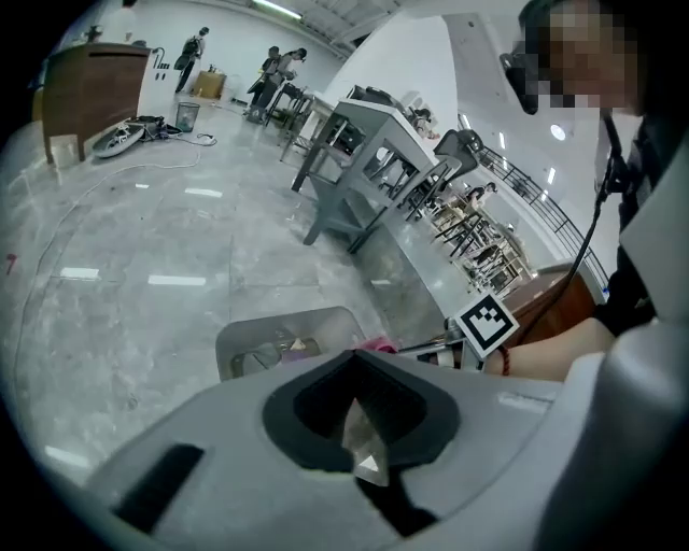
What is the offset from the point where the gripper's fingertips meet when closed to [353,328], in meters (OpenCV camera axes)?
(0.002, 0.127, 0.371)

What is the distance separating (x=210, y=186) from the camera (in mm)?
725

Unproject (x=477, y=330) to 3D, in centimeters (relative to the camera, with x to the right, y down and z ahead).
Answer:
(16.4, 7.9, 17.1)

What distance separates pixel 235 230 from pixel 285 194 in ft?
1.961

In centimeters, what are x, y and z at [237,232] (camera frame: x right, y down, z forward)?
(-54.7, -18.0, 68.0)

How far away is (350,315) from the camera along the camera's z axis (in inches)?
18.99

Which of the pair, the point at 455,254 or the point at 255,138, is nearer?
the point at 255,138

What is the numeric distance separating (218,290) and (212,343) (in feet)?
0.641

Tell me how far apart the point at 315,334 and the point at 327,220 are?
1.842ft

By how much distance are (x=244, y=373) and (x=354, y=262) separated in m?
0.866

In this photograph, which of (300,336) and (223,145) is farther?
(223,145)

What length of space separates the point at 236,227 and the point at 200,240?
18.7 cm

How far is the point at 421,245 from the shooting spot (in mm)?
1252

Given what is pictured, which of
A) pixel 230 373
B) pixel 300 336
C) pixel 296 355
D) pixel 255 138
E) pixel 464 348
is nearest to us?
pixel 464 348

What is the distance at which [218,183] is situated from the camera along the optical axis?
0.776 meters

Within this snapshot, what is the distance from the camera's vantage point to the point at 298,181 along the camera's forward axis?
1.181 metres

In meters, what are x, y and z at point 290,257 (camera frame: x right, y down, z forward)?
(-0.305, -0.063, 0.786)

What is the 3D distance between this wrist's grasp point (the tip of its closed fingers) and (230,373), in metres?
0.499

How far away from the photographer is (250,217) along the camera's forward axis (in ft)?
2.572

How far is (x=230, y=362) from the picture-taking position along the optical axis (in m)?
0.384

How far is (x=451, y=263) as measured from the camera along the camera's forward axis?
166.0cm

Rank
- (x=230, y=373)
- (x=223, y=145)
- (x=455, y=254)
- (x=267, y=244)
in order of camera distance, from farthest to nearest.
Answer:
1. (x=455, y=254)
2. (x=223, y=145)
3. (x=267, y=244)
4. (x=230, y=373)

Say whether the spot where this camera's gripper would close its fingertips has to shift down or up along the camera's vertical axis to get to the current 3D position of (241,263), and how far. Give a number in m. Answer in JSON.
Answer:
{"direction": "up", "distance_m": 0.083}

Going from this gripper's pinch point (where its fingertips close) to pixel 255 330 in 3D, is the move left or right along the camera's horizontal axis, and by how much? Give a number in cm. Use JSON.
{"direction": "left", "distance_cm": 24.7}

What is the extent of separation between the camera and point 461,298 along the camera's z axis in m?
1.094

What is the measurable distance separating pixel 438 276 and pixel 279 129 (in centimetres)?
370.5

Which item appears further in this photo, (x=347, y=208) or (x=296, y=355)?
(x=347, y=208)
